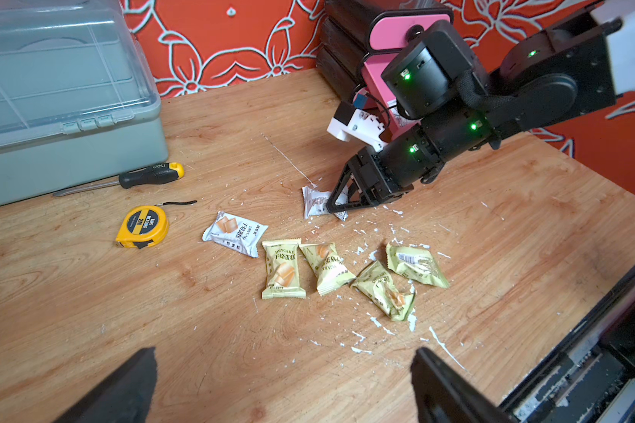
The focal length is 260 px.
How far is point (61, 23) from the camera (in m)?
0.280
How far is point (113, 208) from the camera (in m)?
0.391
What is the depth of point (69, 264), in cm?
33.5
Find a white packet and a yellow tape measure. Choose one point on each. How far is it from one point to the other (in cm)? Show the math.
White packet: pixel (232, 232), depth ≈ 35.6 cm
Yellow tape measure: pixel (145, 224), depth ≈ 35.5 cm
Gap in the image plane ≈ 12.0 cm
Depth gap = 35.6 - 35.5 = 0.1 cm
Straight-line distance = √(gap in the image plane² + depth gap²) = √(12.0² + 0.1²) = 12.0 cm
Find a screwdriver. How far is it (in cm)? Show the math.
Location: (161, 173)
Edge pixels: (57, 196), (183, 168)
Apparent size = √((183 - 57)² + (196 - 168)²) = 129 px
Real size ≈ 19.7 cm
Depth = focal length · real size / apparent size = 260 · 19.7 / 129 = 39.7 cm
